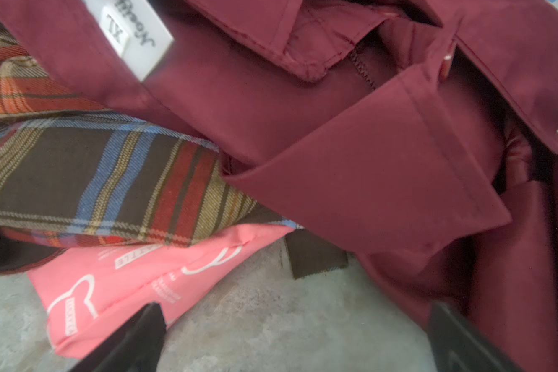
Rotating the image by a half turn, which half holds the maroon garment located at (363, 145), right or left?
Answer: left
Which vertical edge of the frame is not the closest one to the maroon garment located at (363, 145), left or right?
Answer: left
